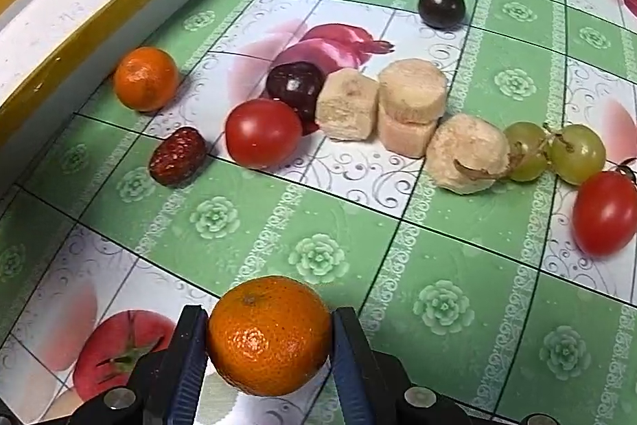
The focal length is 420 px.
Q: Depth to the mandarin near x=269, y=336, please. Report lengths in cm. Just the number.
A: 10.3
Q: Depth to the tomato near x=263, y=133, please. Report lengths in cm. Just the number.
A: 17.0
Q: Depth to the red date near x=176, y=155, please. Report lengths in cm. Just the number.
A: 18.3
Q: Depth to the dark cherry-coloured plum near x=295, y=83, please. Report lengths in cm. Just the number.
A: 18.3
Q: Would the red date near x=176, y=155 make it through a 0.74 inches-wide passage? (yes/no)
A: no
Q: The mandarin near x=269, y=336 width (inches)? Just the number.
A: 1.3
